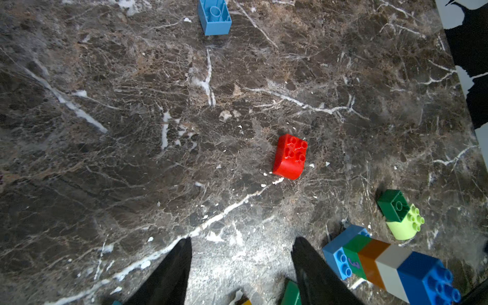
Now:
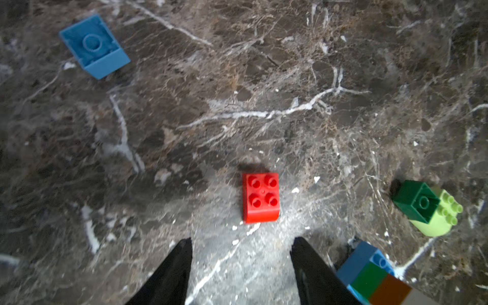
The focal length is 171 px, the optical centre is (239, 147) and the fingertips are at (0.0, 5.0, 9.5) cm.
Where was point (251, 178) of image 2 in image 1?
[290, 136]
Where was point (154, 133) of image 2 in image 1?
[228, 84]
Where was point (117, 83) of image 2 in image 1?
[213, 43]
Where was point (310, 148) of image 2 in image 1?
[326, 140]
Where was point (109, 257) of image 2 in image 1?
[171, 157]
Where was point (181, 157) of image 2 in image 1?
[241, 108]
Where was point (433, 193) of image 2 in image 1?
[406, 202]
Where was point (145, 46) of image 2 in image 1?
[237, 29]
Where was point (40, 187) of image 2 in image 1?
[142, 86]
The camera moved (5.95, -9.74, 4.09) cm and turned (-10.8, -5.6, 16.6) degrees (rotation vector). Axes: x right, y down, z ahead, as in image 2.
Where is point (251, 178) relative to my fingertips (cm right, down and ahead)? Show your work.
Same point in image 1: (290, 136)
Lens distortion: small
With the camera's turn undone = (290, 136) rotated by (10.8, 5.6, -16.6) degrees = (300, 84)
Disparity in y = 84 - 178 = -94 px
Pixels from centre = 84 - 147 = -63 px
Depth = (focal length · move down - pixels from centre · move ahead) / disparity = (171 · (-9.74) - (-63) · 4.09) / (-94) = (-1665.54 - (-257.67)) / (-94) = -1407.87 / (-94) = 15.0 cm
Right of the camera ≈ 1.0 cm
Down from the camera ≈ 2.5 cm
Offset = (right, down, depth) - fingertips = (1.0, 2.5, 15.0) - (0.0, 5.0, 9.5) = (1.0, -2.5, 5.5) cm
Would closing now pinch that exact spot? no
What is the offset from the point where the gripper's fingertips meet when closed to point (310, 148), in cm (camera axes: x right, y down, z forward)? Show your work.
Same point in image 1: (326, 140)
Lens distortion: small
With the camera's turn undone = (326, 140) rotated by (10.8, 5.6, -16.6) degrees = (341, 76)
Disparity in y = 76 - 148 = -72 px
Pixels from centre = 76 - 147 = -71 px
Depth = (focal length · move down - pixels from centre · move ahead) / disparity = (171 · (-9.74) - (-71) · 4.09) / (-72) = (-1665.54 - (-290.39)) / (-72) = -1375.15 / (-72) = 19.1 cm
Right of the camera = (x - centre x) · depth / focal length = (310 - 239) · 19.1 / 171 = 7.9 cm
Down from the camera = (y - centre y) · depth / focal length = (148 - 147) · 19.1 / 171 = 0.1 cm
Offset = (right, down, depth) - fingertips = (7.9, 0.1, 19.1) - (0.0, 5.0, 9.5) = (7.9, -4.9, 9.6) cm
Would closing now pinch that exact spot? no
